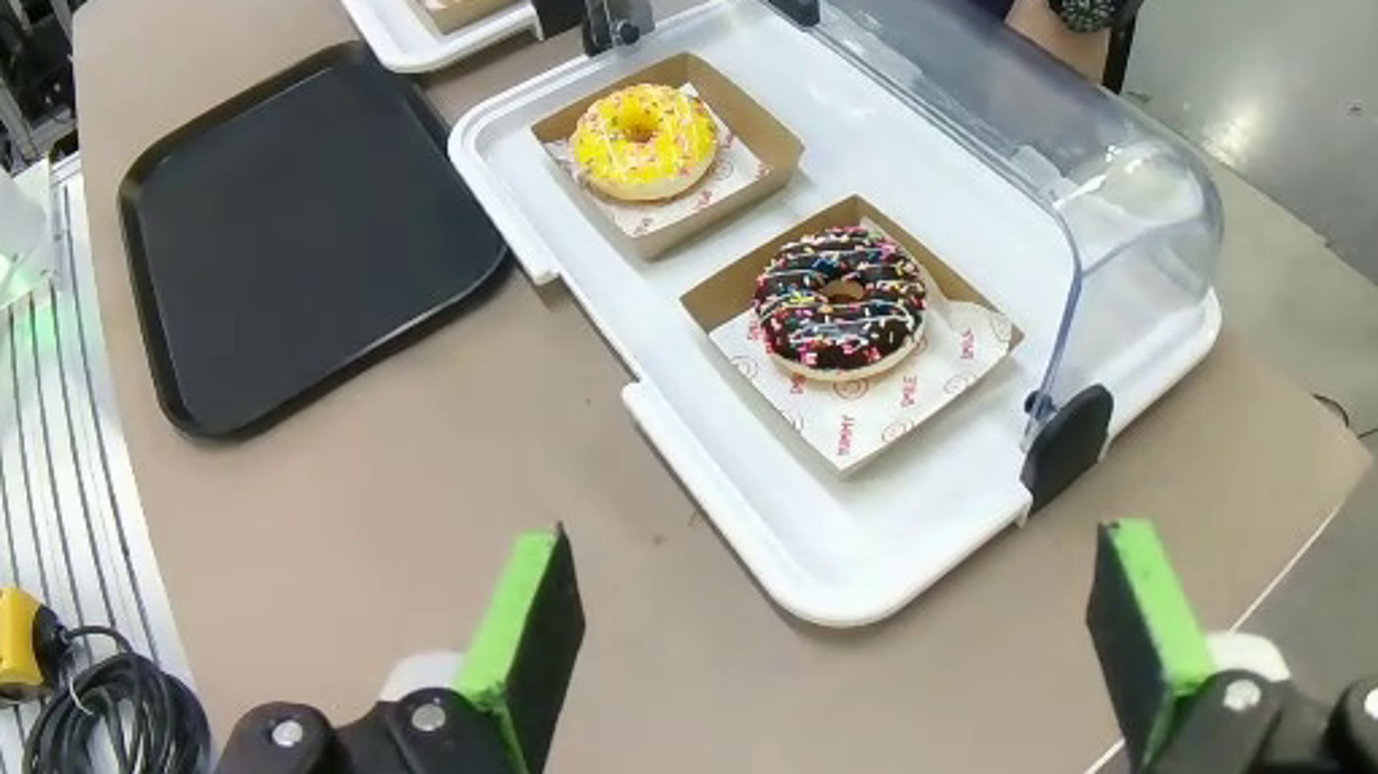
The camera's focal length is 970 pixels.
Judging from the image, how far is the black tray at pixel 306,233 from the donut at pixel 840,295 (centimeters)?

They're about 38.8 cm apart.

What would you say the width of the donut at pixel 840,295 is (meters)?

Somewhere near 0.089 m.

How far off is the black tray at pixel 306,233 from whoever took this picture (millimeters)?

The depth is 629 mm.

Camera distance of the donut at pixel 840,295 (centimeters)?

Close to 52.3 cm.

